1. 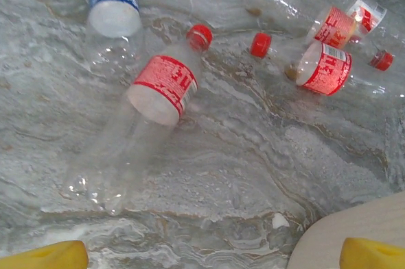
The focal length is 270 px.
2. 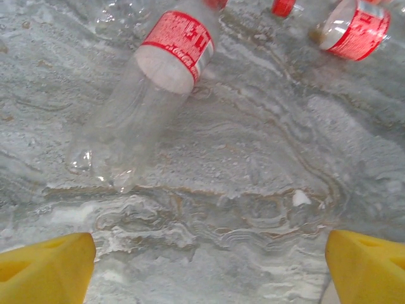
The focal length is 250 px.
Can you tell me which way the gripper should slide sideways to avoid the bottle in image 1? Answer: right
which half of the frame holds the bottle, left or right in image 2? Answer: left
